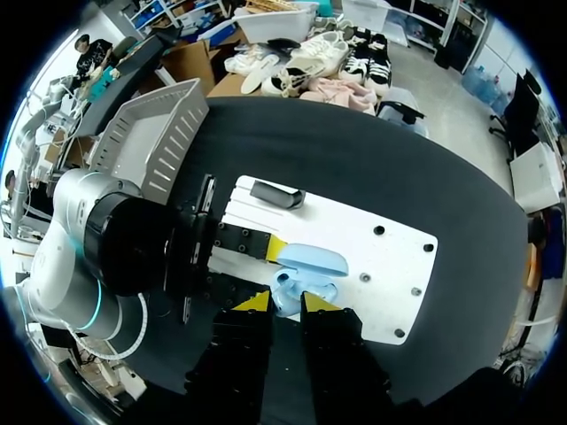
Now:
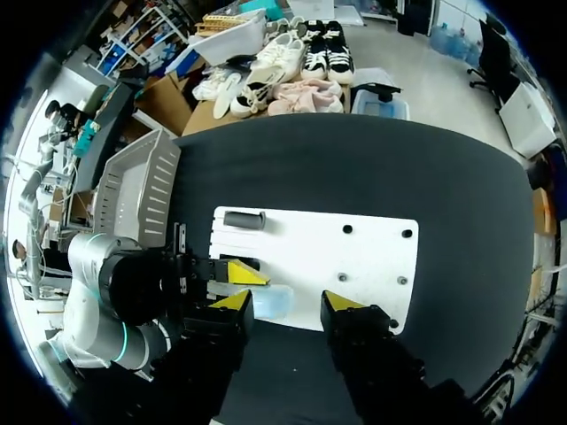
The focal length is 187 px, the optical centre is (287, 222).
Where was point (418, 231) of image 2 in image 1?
[437, 248]
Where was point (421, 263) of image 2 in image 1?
[433, 278]
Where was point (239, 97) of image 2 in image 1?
[274, 78]
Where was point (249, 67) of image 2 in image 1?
[289, 53]
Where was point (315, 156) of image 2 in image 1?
[357, 151]
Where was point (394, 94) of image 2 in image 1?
[418, 118]
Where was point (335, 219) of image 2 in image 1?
[368, 217]
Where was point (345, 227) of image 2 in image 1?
[376, 228]
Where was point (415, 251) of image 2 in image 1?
[431, 266]
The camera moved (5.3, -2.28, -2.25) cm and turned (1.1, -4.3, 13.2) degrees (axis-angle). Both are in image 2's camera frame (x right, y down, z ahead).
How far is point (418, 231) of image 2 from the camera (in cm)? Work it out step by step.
Same point in image 1: (437, 248)
Lens distortion: too large to triangulate
Estimated depth ≈ 20.9 cm
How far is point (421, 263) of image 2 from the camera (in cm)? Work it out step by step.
Same point in image 1: (433, 278)
Lens distortion: too large to triangulate
Estimated depth ≈ 20.3 cm
